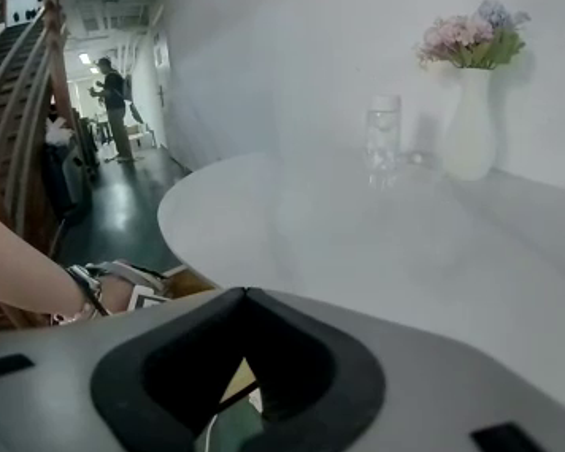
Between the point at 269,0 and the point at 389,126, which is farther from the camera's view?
the point at 269,0

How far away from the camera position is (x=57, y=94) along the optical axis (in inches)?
63.67

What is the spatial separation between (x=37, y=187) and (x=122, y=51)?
343.5 centimetres

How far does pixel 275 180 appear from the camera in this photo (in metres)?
0.494

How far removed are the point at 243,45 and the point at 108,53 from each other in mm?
3881

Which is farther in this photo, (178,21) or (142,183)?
(142,183)

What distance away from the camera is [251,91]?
1117mm

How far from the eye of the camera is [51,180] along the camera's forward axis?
1.446 metres

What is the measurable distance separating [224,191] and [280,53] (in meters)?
0.767

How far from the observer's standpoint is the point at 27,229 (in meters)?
0.989

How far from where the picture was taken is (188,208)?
387 millimetres

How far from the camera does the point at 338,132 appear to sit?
78.0 cm

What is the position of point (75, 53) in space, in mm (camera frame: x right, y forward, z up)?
(-3490, 2466, 2785)

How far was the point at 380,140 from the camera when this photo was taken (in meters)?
0.443

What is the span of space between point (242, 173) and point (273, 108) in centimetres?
65.5

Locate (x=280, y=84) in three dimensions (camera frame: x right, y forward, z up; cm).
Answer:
(0.2, 92.1, 60.5)

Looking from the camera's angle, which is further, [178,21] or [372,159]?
[178,21]
